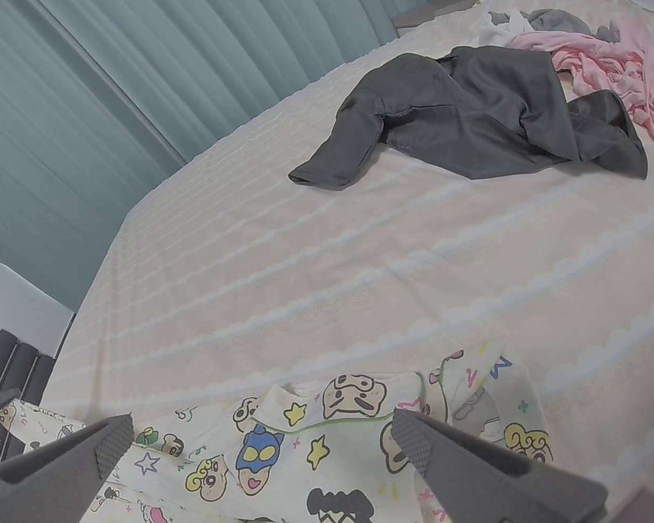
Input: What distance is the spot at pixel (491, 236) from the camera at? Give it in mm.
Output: 267 mm
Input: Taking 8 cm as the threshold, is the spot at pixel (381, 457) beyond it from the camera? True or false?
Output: true
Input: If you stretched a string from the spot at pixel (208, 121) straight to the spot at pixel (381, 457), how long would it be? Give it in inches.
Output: 58.3 in
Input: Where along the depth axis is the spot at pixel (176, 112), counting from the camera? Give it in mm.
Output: 1128 mm
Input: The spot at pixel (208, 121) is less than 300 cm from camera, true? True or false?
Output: true
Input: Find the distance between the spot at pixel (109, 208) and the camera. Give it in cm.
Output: 129.7 cm
